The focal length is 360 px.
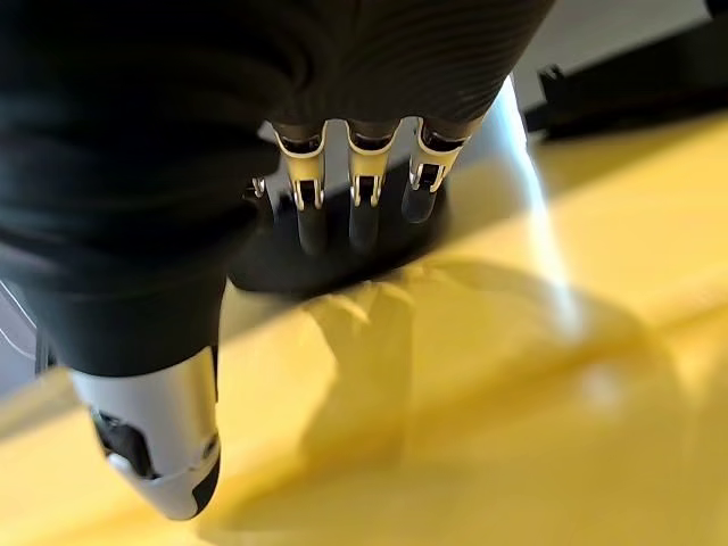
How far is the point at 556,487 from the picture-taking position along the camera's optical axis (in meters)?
0.10

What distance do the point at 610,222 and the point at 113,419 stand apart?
0.584ft

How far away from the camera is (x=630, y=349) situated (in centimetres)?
11.4

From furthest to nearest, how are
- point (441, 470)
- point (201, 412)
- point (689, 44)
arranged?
1. point (689, 44)
2. point (441, 470)
3. point (201, 412)

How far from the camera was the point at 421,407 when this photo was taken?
0.403ft

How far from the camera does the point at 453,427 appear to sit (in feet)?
0.39

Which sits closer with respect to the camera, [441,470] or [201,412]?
[201,412]

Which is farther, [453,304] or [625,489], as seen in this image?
[453,304]

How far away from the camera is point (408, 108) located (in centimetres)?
8.4

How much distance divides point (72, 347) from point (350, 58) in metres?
0.07

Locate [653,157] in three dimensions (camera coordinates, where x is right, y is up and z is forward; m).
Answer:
(0.140, 0.061, 0.163)

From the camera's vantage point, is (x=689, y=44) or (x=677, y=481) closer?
(x=677, y=481)

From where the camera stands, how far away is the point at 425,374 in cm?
12.8

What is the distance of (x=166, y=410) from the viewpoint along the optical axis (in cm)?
7.3

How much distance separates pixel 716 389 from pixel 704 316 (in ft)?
0.08

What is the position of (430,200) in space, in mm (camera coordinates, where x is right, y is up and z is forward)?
(38, 40, 162)

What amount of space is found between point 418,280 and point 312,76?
0.360 feet

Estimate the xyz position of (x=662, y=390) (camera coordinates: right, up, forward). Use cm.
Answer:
(9.1, -2.9, 10.3)

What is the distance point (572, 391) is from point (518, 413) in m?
0.02

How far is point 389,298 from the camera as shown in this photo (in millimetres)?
162

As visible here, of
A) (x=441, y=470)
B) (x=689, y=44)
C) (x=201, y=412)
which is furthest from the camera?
(x=689, y=44)

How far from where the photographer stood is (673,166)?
153 millimetres

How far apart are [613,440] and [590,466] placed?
0.033 feet
